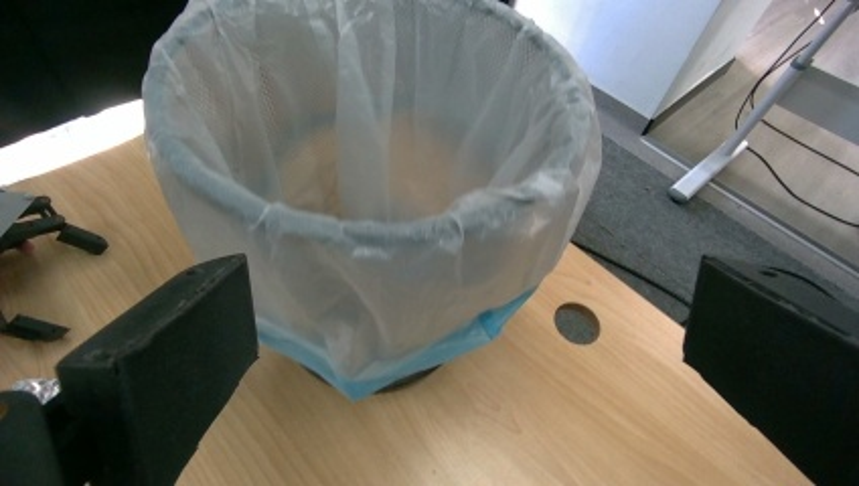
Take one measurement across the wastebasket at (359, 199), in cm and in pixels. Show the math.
Actual size ≈ 20.3 cm
Opposite edges: (167, 199), (586, 199)
Size in pixels = 586 − 167 = 419 px
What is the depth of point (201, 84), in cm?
26.0
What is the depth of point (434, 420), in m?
0.393
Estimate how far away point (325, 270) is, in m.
0.190
